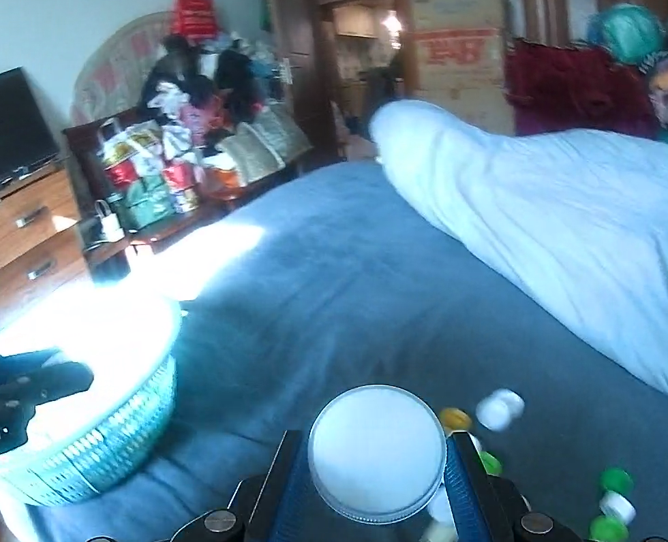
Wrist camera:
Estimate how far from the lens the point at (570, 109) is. It's roughly 1294 millimeters from the lens.
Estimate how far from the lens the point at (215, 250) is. It's roughly 909 millimeters from the lens.
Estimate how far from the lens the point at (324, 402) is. It's roughly 441 millimeters from the lens.
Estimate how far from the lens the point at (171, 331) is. It's roughly 396 millimeters from the lens.
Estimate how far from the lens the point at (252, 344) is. It's roughly 564 millimeters from the lens.
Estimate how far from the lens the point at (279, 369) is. It's roughly 507 millimeters from the lens.
